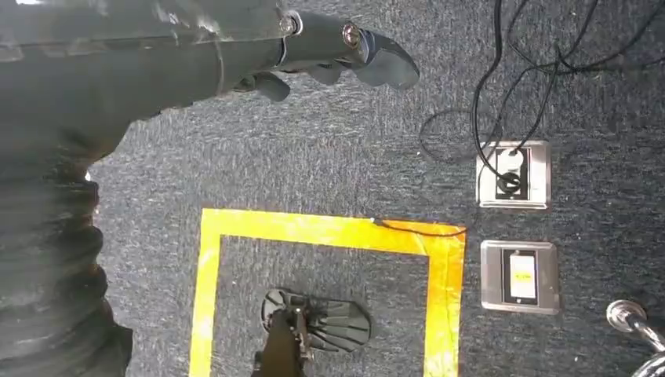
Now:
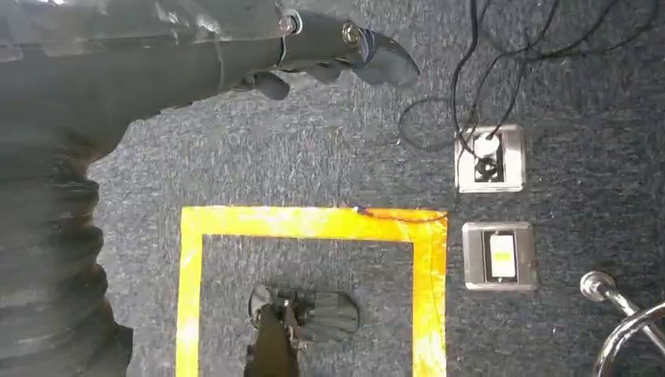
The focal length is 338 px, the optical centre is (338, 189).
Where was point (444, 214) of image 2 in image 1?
[462, 230]
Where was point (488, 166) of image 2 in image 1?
[510, 182]
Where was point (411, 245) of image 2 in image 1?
[427, 259]
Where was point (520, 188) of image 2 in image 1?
[544, 206]
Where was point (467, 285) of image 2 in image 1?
[483, 304]
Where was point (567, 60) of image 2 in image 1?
[601, 74]
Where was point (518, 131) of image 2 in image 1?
[545, 147]
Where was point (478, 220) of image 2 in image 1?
[498, 237]
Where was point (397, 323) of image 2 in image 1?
[409, 337]
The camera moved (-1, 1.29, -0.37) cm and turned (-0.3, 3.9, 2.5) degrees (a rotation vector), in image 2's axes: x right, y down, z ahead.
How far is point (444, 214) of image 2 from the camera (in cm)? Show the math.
In image 1: (462, 230)
Lens distortion: small
With the camera's turn undone = (462, 230) rotated by (0.3, -3.9, -2.5) degrees = (438, 222)
Shift in y = 222 − 214 = 8 px, too small to triangulate
Depth by eye ≈ 58.2 cm
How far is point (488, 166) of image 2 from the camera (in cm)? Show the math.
In image 1: (510, 182)
Lens distortion: small
With the camera's turn undone = (510, 182) rotated by (0.3, -3.9, -2.5) degrees = (482, 174)
Shift in y = 174 − 166 = 8 px, too small to triangulate
Depth by eye ≈ 56.2 cm
